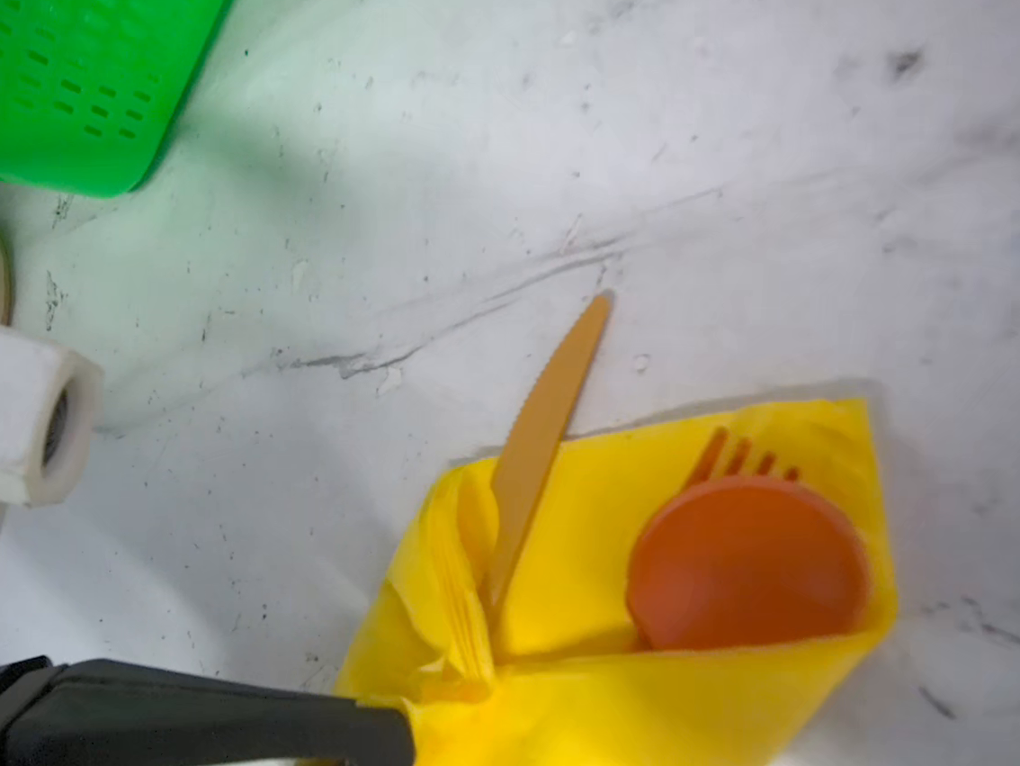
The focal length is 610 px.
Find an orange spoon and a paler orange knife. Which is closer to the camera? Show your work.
Orange spoon: at (746, 563), depth ~ 11.6 cm
Paler orange knife: at (543, 428), depth ~ 15.5 cm
Compare the depths: 11.6 < 15.5
Answer: orange spoon
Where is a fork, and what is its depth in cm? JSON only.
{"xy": [743, 455], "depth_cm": 12.7}
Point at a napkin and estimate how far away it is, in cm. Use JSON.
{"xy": [611, 716], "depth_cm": 13.1}
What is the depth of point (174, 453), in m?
0.244
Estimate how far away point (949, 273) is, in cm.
11.5
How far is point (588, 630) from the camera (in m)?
0.147
